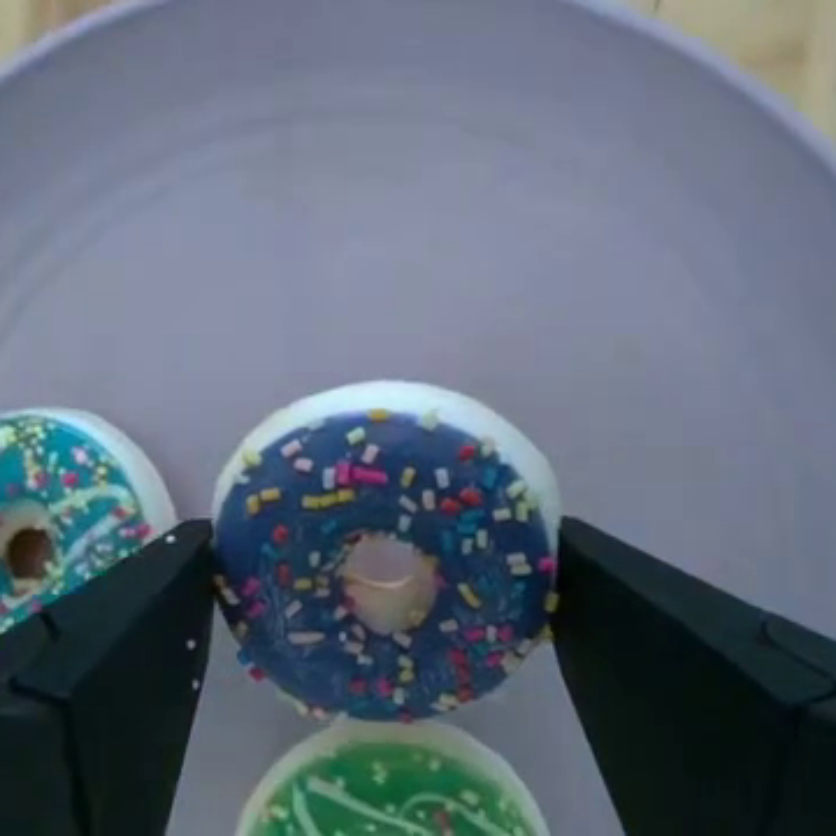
Scanning the photo bottom row first and moving up, which gets encountered earlier, the blue mini donut near (384, 551) or the green mini donut near (384, 797)?
The green mini donut
Going from the bottom of the image toward the top, which do you get to later: the green mini donut near (384, 797) or the blue mini donut near (384, 551)?
The blue mini donut
